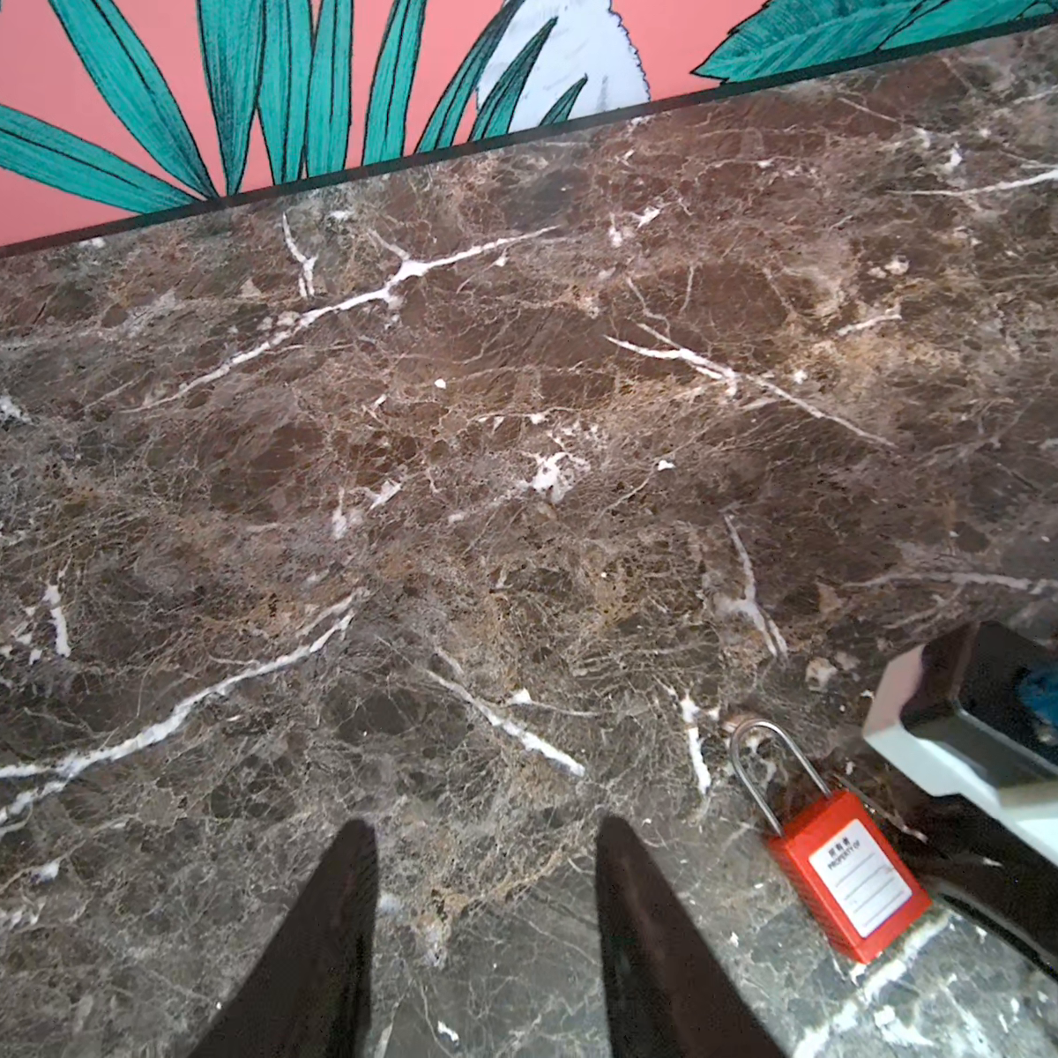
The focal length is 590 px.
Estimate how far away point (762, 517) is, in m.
0.317
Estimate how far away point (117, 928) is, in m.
0.254
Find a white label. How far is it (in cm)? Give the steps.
Location: (852, 865)
Edges: (833, 898), (888, 858)
Size in pixels = √((888 - 833)² + (898 - 858)²) = 68 px
Real size ≈ 2.7 cm
Distance from the camera = focal length · real size / size in pixels = 590 · 2.7 / 68 = 23.4 cm
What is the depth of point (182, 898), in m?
0.258
